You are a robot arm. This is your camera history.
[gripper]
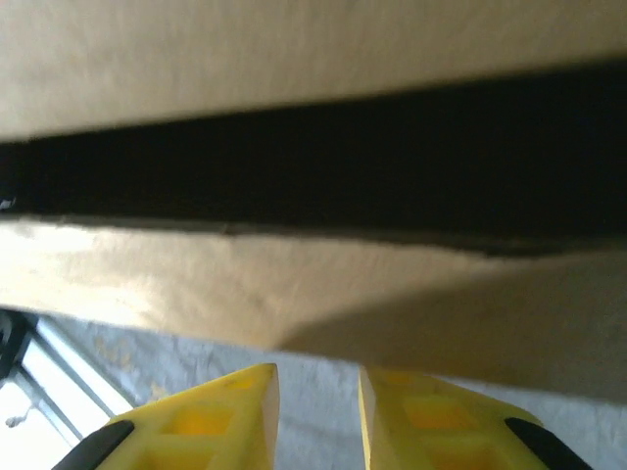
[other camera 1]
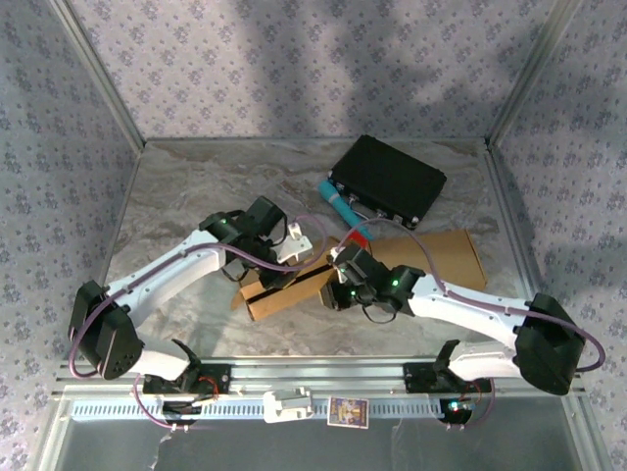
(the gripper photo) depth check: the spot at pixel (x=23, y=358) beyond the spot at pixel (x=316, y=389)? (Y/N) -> Y
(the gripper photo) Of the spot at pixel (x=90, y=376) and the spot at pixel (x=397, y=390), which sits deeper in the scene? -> the spot at pixel (x=90, y=376)
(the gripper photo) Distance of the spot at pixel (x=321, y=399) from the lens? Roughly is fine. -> ~0.19 m
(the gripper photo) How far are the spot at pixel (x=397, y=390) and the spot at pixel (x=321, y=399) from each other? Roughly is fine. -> ~0.12 m
